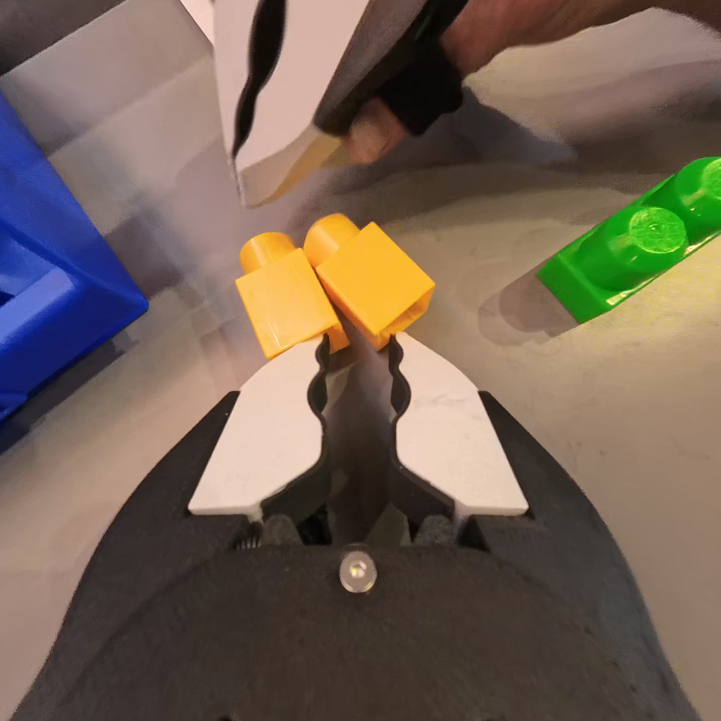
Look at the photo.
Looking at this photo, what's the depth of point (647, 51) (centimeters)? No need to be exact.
about 16 cm
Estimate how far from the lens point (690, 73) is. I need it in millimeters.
about 157 mm
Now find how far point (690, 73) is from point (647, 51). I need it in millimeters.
about 25 mm
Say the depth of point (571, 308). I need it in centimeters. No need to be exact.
about 14 cm
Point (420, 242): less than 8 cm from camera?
no
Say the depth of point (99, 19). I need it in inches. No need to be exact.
about 8 in
